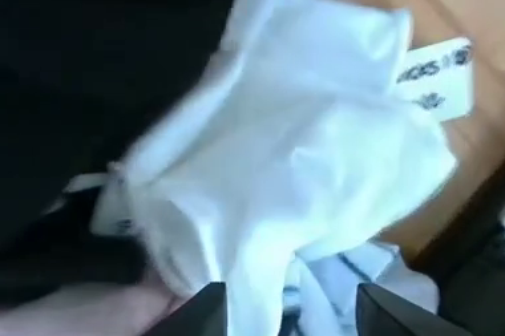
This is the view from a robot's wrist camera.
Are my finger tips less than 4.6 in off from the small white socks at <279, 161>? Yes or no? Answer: Yes
